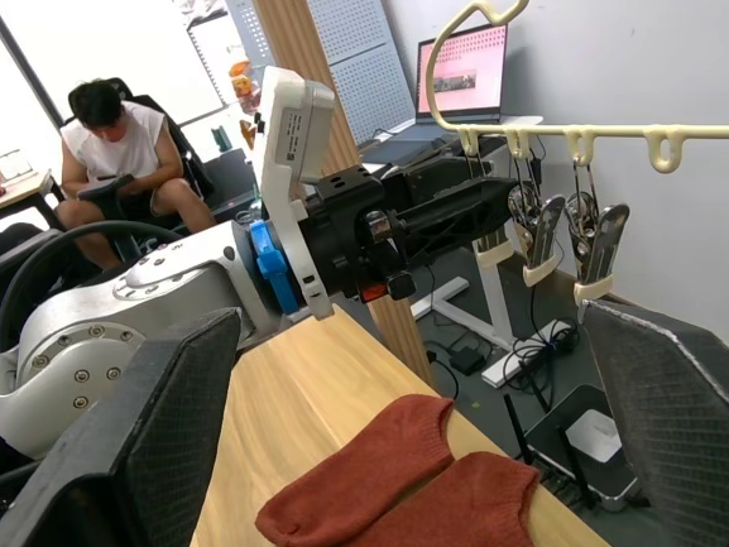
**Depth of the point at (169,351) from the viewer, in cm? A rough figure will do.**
~8 cm

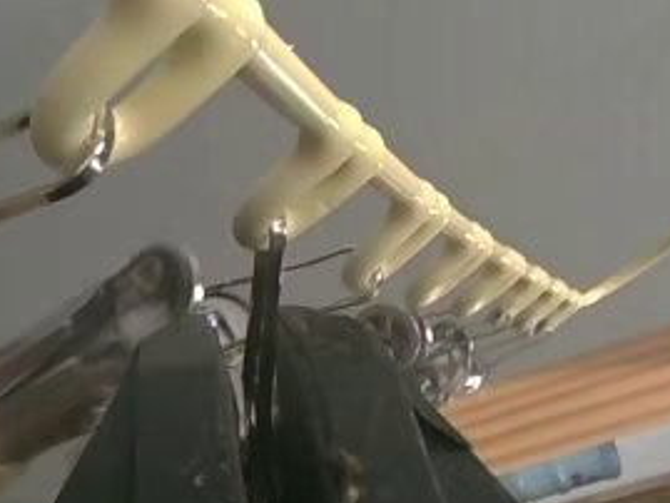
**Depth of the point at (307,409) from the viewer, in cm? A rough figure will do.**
~8 cm

